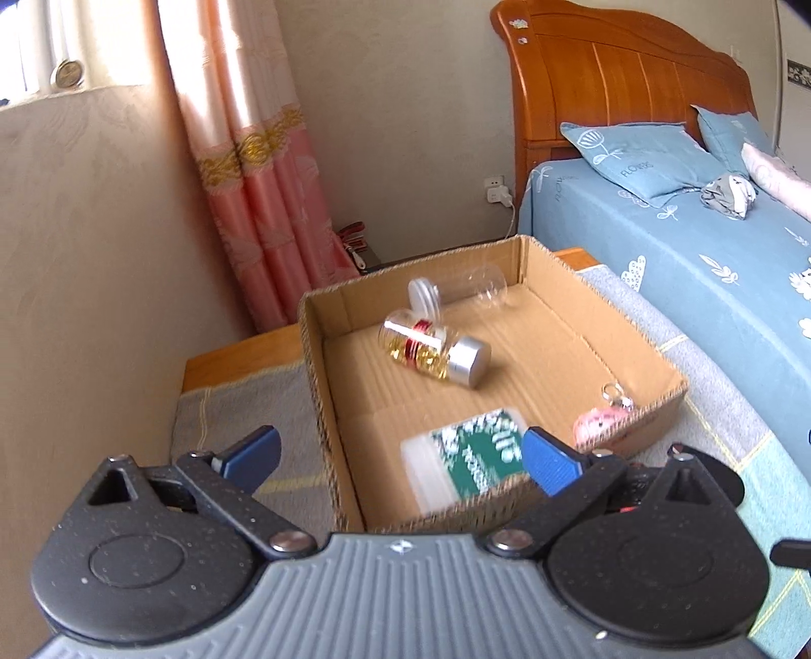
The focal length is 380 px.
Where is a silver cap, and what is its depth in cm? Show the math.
Pixel: (469, 355)
Edge pixels: (458, 383), (476, 339)
Size in the image = sqrt((476 - 458)**2 + (383 - 339)**2) = 48 px
Real size ~ 3.8 cm
Distance from the camera = focal length * real size / size in the image = 380 * 3.8 / 48 = 30.1 cm
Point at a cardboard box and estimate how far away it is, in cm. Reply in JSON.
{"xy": [558, 341], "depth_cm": 34.7}
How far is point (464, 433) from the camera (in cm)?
23.9
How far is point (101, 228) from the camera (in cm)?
26.7
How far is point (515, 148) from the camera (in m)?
1.197
